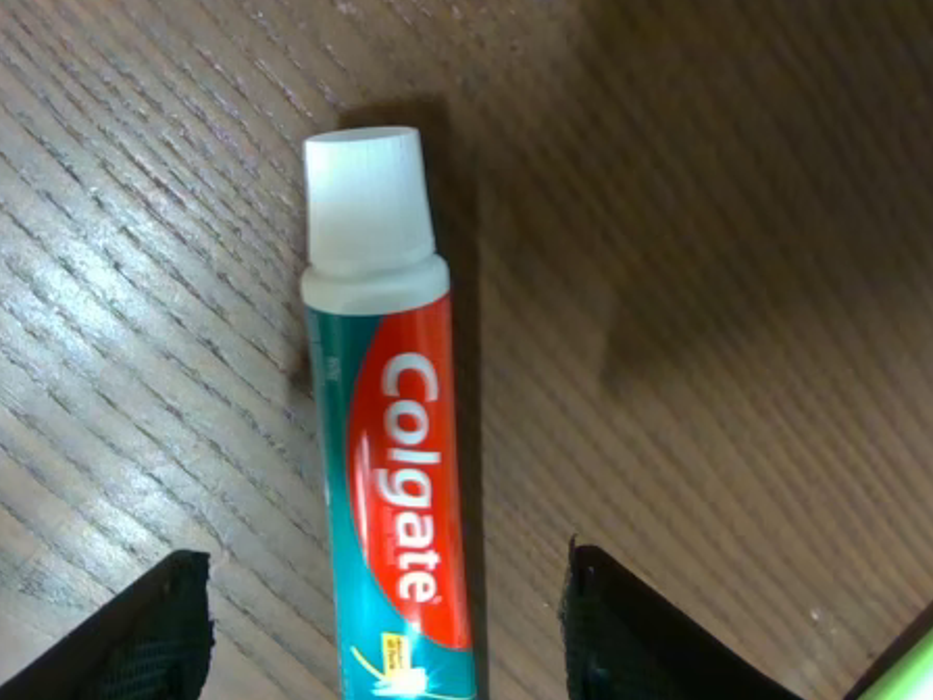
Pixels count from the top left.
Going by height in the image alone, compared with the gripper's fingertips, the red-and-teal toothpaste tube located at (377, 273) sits higher.
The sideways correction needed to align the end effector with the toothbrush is 12 centimeters to the right.
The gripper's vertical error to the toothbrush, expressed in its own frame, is 5 centimeters down.
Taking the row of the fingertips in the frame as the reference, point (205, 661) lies below it.
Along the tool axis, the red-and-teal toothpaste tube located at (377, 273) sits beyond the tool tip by 2 centimeters.
